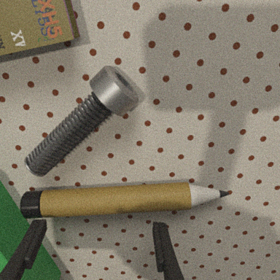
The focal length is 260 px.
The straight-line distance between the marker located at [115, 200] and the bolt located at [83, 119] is 4.1 cm.
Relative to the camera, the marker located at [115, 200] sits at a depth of 12.0 cm.
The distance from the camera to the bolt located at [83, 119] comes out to 10.1 cm.
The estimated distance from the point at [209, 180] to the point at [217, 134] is 2.5 cm.
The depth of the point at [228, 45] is 10.5 cm.
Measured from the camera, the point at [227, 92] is 11.3 cm away.
